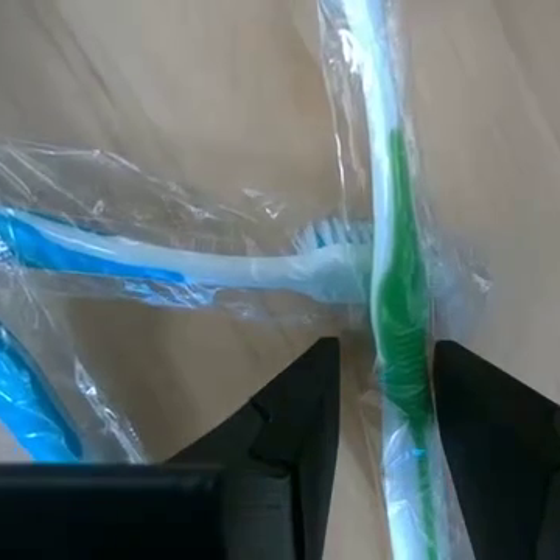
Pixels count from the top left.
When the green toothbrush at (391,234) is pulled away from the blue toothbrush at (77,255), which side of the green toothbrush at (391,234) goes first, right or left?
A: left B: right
B
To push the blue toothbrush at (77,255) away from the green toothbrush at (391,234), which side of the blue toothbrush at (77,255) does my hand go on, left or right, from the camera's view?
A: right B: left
A
